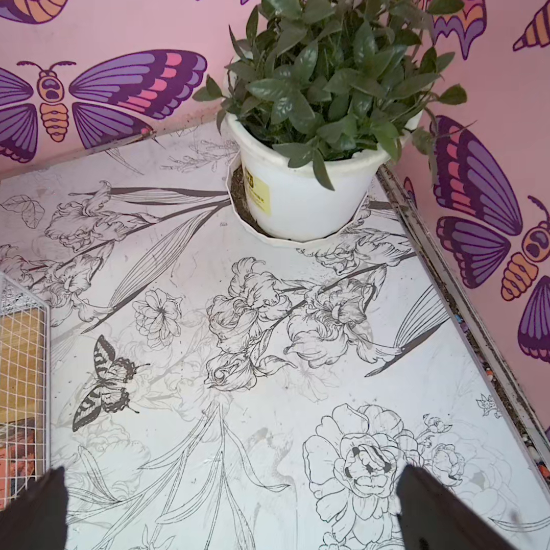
Vertical direction in the photo, the yellow sticker @ (256, 190) to the potted plant @ (331, 81): up.
toward the potted plant @ (331, 81), the camera-relative depth direction for the yellow sticker @ (256, 190): closer
Compared with the jaws, the potted plant @ (331, 81) is further to the right in the image.
In image coordinates, the gripper lies on the following side of the yellow sticker @ (256, 190): left.
